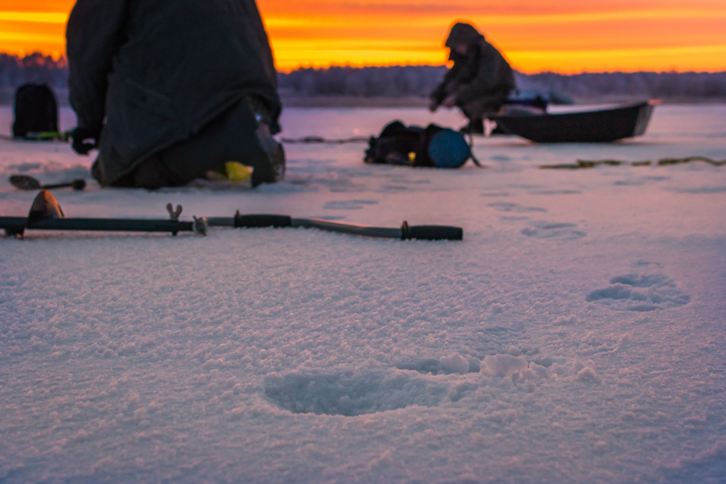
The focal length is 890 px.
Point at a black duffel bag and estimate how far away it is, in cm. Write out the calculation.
Pixel: (419, 147)
Edges: (369, 144), (470, 149)
Size in pixels = √((470 − 369)² + (149 − 144)²) = 101 px
Physical size ≈ 52.2 cm
Distance = focal length × physical size / size in pixels = 890 × 52.2 / 101 = 460.0 cm
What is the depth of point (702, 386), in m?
2.008
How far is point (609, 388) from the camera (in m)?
2.008
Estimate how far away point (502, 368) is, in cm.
206.0
